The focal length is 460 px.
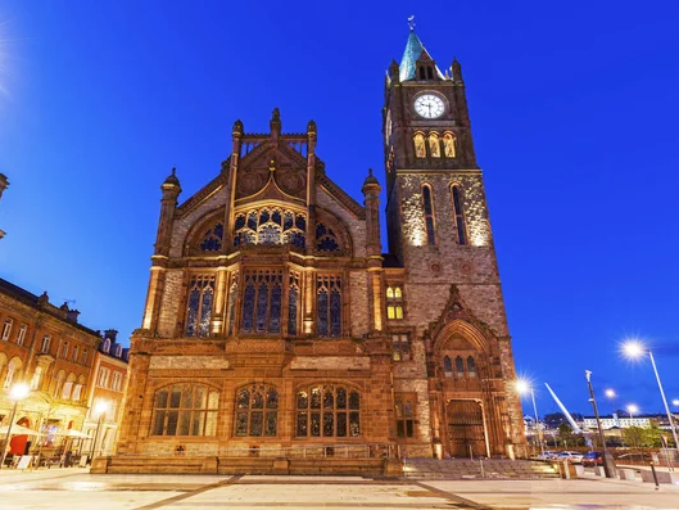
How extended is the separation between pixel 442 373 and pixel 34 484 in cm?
2576

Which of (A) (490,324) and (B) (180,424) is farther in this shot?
(A) (490,324)

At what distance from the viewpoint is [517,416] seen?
33627 millimetres

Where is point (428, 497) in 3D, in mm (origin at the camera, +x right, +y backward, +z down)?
(2794, -14608, 7674)

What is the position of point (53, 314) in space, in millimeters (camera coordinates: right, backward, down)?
(-26407, -41295, 5441)

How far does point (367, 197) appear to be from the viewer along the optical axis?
37.2 m

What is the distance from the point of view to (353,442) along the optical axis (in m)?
29.6

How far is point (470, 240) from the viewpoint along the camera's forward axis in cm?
3917

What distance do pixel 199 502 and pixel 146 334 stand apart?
21.3 m

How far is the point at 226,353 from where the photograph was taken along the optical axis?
30721mm

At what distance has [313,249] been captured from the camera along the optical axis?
115 feet

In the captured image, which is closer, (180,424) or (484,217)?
(180,424)

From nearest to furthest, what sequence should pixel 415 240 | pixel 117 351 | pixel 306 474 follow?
1. pixel 306 474
2. pixel 415 240
3. pixel 117 351

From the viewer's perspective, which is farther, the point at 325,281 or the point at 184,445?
the point at 325,281

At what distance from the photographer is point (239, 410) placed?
1182 inches

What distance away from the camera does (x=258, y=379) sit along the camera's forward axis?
99.5 feet

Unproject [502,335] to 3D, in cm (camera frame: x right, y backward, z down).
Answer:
(1240, -3543, 616)

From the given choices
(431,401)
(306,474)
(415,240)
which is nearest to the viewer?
(306,474)

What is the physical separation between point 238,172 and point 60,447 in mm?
29872

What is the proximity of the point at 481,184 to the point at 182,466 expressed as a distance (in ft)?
107

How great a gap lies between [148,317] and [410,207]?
75.9 ft

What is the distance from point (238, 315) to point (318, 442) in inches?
394

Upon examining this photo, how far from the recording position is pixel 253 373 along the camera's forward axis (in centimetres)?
3039
